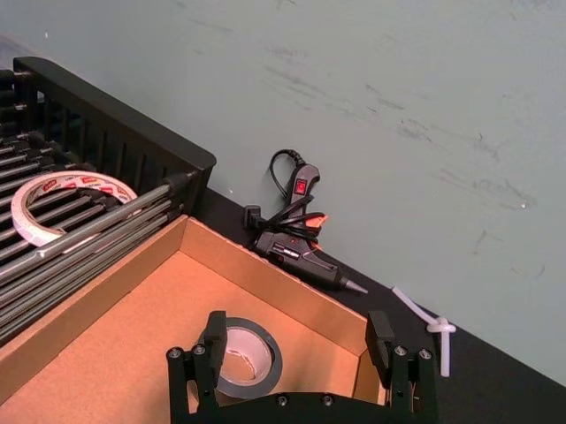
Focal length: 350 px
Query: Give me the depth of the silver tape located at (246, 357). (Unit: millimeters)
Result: 260 mm.
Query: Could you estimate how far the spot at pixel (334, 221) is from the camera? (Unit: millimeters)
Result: I'd say 383 mm.
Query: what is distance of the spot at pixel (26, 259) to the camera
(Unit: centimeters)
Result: 17.3 cm or so.
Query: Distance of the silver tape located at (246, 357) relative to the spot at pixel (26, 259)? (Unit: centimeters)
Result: Just about 15.7 cm.
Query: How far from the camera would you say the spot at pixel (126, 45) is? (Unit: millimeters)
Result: Close to 388 mm.
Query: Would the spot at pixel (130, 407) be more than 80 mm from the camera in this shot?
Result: yep
